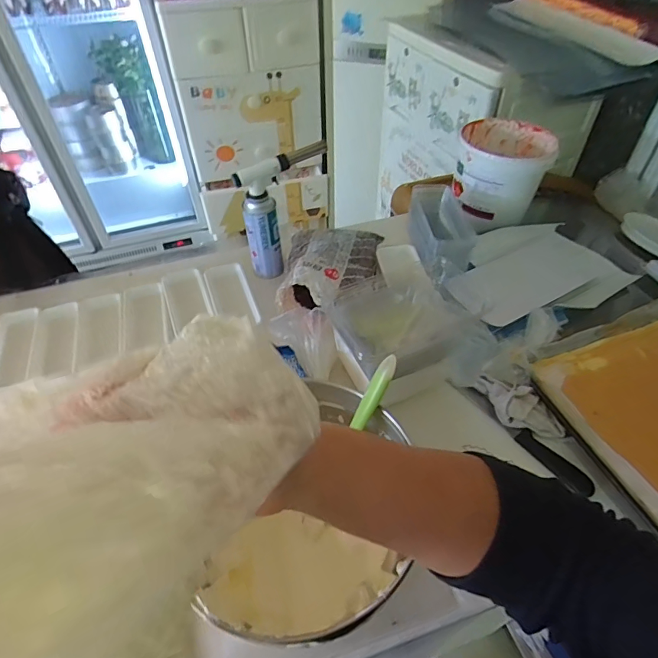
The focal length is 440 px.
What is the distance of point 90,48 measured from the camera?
1974 mm

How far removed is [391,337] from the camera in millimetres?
732

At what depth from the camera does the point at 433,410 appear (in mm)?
722

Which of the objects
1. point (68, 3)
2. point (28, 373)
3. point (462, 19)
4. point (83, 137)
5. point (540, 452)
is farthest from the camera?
point (83, 137)

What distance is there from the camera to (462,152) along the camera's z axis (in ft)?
3.07

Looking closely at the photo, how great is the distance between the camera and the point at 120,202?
2303 mm

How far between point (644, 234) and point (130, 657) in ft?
4.33

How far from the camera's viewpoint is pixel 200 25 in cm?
162.0

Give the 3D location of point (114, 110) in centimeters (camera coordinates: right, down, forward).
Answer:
(-102.5, -104.5, 211.7)

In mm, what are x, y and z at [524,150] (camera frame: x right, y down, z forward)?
(440, -401, 998)

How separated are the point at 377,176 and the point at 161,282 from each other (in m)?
1.16

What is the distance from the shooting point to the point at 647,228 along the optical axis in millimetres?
1108

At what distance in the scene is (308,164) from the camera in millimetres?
2182

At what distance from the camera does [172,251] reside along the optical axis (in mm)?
2261

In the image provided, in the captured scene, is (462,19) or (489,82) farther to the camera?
(462,19)

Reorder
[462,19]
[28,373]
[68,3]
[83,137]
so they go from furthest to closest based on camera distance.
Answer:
1. [83,137]
2. [68,3]
3. [462,19]
4. [28,373]

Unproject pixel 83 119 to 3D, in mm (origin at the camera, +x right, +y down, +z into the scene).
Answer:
(-1130, -964, 2041)

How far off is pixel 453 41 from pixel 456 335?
973mm

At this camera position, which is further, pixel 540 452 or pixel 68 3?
pixel 68 3

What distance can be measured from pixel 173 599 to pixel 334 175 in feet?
6.72

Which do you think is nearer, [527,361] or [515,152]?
[527,361]

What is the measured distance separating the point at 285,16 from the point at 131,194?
3.880 feet

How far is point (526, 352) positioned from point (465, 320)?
0.415 feet
